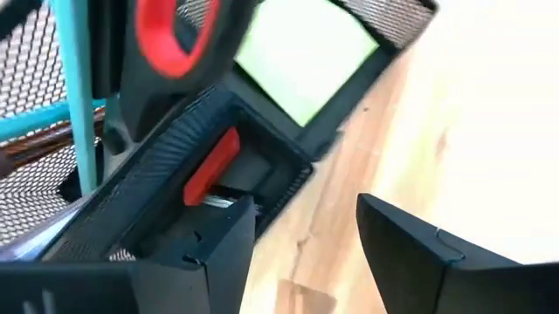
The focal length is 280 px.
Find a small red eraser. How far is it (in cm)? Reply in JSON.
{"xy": [211, 163], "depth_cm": 16.3}
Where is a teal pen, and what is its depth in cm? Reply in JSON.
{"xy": [83, 96], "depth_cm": 9.2}
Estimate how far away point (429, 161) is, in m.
0.193
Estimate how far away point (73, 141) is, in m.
0.113
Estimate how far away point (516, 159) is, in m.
0.200
